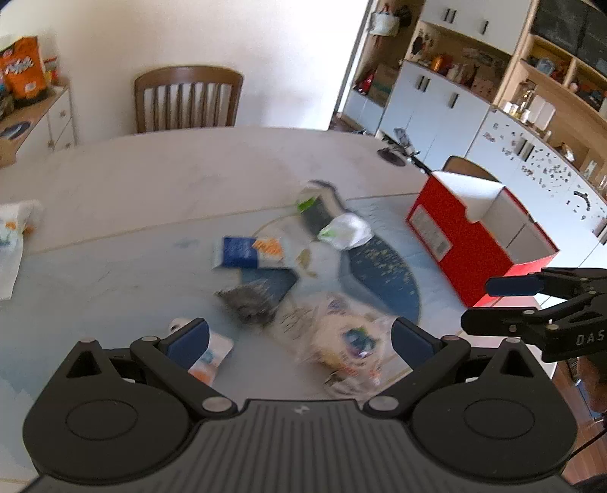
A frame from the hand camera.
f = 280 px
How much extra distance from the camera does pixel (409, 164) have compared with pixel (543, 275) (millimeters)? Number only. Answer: 520
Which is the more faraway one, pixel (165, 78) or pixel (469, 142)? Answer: pixel (469, 142)
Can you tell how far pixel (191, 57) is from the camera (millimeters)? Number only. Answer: 889
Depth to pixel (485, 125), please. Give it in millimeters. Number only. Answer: 1656
